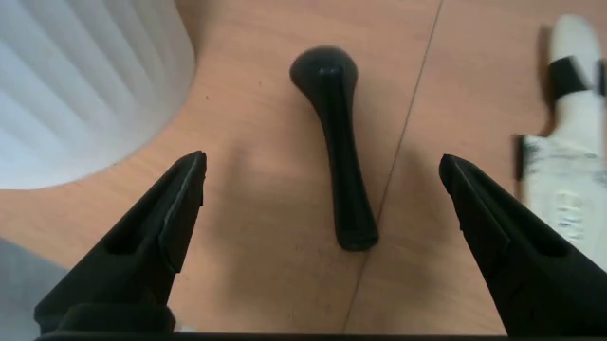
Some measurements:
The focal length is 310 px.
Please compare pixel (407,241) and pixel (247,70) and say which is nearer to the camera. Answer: Going with pixel (407,241).
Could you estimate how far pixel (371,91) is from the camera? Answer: 23.9 cm.
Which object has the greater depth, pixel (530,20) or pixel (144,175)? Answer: Pixel (530,20) sits farther back.
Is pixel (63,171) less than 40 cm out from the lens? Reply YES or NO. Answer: YES
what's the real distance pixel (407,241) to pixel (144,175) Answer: Roughly 16.3 cm.
